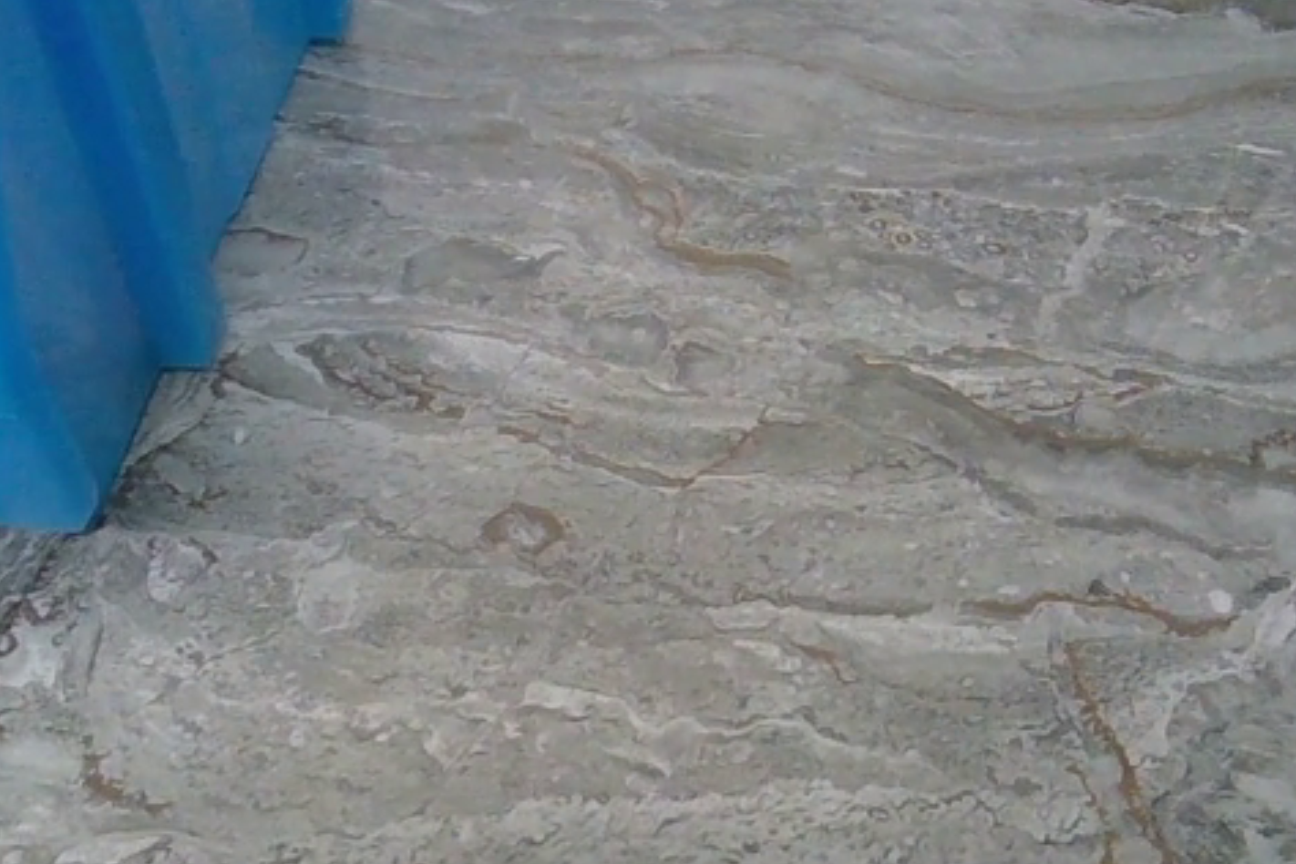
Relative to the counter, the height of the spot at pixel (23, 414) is 4 cm.
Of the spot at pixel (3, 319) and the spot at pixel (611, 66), the spot at pixel (611, 66) is lower.
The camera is 15 cm above the counter.
